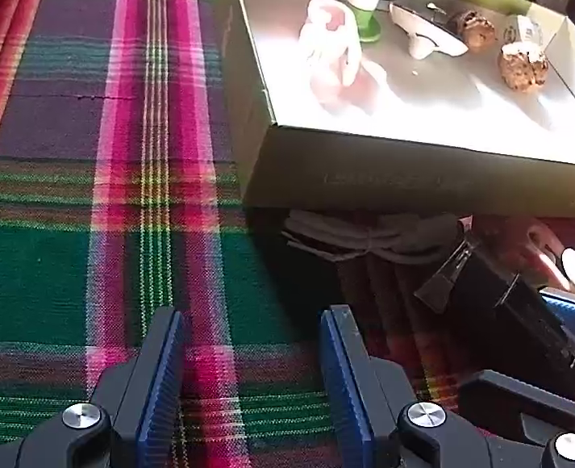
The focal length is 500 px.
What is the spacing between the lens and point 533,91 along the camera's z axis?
268 mm

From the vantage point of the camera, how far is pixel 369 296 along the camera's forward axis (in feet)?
0.510

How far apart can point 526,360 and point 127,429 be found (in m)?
0.124

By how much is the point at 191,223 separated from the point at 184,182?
1.6 cm

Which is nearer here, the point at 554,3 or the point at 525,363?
the point at 525,363

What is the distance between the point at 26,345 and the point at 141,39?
137 millimetres

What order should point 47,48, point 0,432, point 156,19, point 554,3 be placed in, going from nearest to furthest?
1. point 0,432
2. point 47,48
3. point 156,19
4. point 554,3

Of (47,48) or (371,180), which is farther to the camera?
(47,48)

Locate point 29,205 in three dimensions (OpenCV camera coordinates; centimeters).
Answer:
(-7.8, -0.8, 13.7)

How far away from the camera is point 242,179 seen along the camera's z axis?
0.155 m

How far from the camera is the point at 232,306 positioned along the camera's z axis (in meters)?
0.141

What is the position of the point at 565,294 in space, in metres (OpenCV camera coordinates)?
(0.093, 0.022, 0.148)

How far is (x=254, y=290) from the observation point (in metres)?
0.145

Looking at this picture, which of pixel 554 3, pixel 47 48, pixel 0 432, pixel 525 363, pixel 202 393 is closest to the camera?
pixel 0 432

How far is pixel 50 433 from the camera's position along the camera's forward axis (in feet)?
0.237

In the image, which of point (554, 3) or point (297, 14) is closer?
point (297, 14)

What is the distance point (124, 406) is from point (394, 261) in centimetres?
10.5

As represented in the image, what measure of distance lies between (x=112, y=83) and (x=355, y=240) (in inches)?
4.21

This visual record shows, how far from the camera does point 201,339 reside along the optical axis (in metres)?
0.132

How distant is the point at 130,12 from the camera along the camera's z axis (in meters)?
0.202

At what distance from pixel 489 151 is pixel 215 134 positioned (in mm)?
95

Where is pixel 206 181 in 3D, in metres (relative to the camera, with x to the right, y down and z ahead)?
(-0.027, -0.017, 0.160)

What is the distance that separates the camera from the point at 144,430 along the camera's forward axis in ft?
0.256
